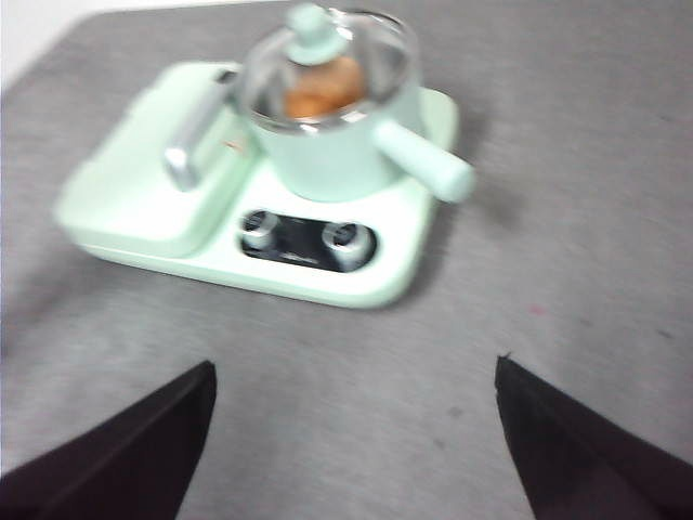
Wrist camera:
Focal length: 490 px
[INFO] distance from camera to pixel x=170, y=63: 80 cm.
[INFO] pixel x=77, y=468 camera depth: 8 cm.
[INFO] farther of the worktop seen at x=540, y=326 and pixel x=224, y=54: Pixel x=224, y=54.
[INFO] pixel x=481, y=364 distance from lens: 38 cm.
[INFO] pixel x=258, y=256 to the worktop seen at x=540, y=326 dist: 24 cm.
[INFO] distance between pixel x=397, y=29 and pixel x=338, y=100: 8 cm.
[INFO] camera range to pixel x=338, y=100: 40 cm.
